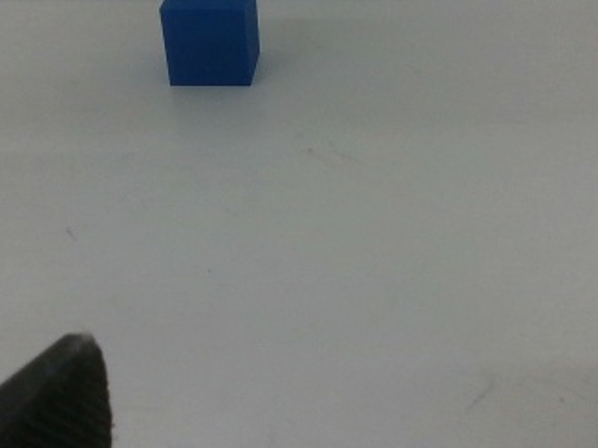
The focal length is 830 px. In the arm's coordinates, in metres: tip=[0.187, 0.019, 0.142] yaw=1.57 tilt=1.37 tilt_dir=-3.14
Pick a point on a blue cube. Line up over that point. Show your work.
Blue cube: pixel (209, 30)
Going straight down, the gripper lands: below the picture
Offset right in the picture ≈ -0.073 m
Offset up in the picture ≈ 0.383 m
Picture right, in the arm's axes = (cos(yaw), sin(yaw)) = (cos(1.57), sin(1.57)) = (0.001, 1.000)
Picture up, in the arm's axes = (-sin(yaw), cos(yaw)) = (-1.000, 0.001)
Move = offset right · picture right + offset up · picture up = -0.073 · (0.001, 1.000) + 0.383 · (-1.000, 0.001) = (-0.383, -0.073) m
Goal = tip + move = (0.187, 0.019) + (-0.383, -0.073) = (-0.196, -0.054) m
Length of the move = √((-0.383)² + (-0.073)²) = 0.390 m
Lined up before moving (within 0.02 m)? 0.390 ≥ 0.02, so no
